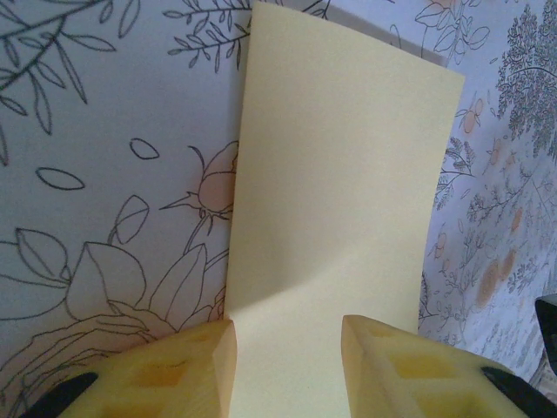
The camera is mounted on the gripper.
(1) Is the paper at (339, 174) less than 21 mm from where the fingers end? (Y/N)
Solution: N
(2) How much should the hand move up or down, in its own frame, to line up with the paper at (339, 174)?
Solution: up 35 mm
